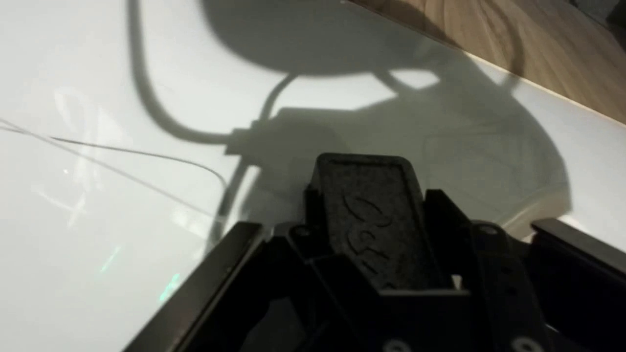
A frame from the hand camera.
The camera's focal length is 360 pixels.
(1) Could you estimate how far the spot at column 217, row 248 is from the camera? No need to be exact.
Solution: 0.11 m
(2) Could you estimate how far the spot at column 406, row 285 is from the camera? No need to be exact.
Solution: 0.14 m
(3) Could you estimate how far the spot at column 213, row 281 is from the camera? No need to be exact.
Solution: 0.10 m
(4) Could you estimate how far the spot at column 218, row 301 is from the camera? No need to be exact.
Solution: 0.09 m
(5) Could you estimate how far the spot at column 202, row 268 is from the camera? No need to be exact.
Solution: 0.10 m
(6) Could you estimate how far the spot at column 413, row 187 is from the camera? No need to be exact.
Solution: 0.17 m
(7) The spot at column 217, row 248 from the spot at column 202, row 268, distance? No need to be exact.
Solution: 0.01 m
